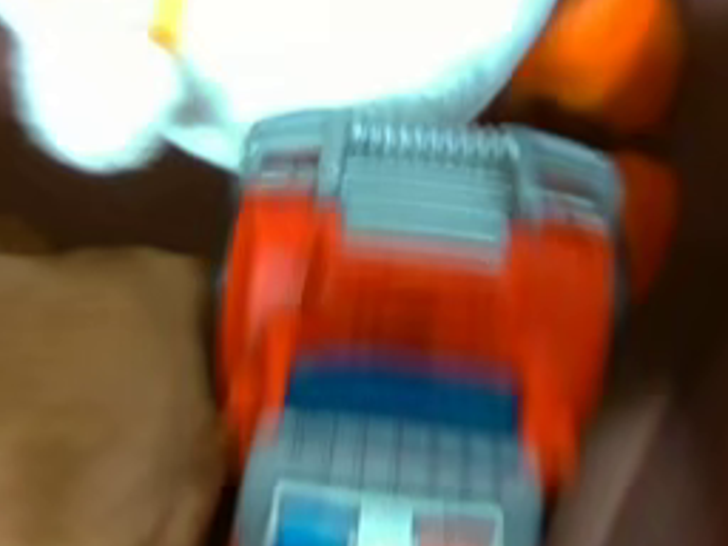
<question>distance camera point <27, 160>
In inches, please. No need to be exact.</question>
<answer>8 inches.</answer>
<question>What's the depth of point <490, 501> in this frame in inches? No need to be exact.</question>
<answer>5 inches.</answer>
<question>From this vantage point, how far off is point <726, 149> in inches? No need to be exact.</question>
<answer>7 inches.</answer>
